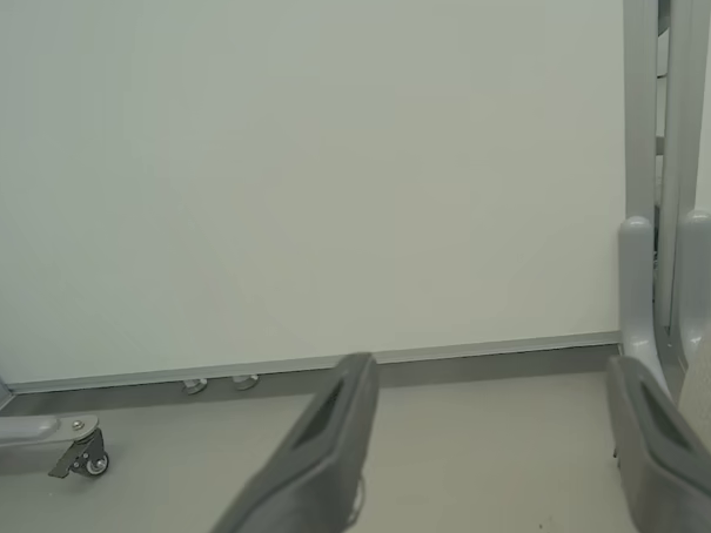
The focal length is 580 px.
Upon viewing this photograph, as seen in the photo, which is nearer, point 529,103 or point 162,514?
point 529,103

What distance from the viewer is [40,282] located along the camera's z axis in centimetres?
86.5

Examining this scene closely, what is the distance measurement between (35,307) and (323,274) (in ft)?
1.40

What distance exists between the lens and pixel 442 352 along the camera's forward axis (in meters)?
0.77

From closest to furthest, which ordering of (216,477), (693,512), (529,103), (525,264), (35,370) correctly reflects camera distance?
(693,512) → (529,103) → (525,264) → (216,477) → (35,370)

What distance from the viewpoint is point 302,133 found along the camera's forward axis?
2.216ft

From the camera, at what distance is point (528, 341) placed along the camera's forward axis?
2.399 ft

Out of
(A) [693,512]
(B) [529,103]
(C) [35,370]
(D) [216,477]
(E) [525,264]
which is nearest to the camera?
(A) [693,512]

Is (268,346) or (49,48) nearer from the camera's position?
(49,48)

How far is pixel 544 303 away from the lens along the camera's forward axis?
699 mm

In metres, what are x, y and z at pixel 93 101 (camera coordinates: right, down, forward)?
(-0.283, -0.179, 0.718)

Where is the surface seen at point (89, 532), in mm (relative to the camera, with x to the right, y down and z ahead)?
(-328, 334, 759)

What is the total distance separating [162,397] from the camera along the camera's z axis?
38.58 inches

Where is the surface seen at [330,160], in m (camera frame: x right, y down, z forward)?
(-0.024, -0.118, 0.682)

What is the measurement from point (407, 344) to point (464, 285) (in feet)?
0.40

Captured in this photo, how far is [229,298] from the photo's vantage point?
807 millimetres

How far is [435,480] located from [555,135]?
0.42m

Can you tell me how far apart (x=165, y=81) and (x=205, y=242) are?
190 mm

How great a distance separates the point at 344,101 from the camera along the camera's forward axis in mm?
647

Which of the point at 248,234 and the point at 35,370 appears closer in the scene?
the point at 248,234

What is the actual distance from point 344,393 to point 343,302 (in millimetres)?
669

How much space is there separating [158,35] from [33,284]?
40.6 centimetres

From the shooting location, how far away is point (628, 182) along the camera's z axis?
1.990ft
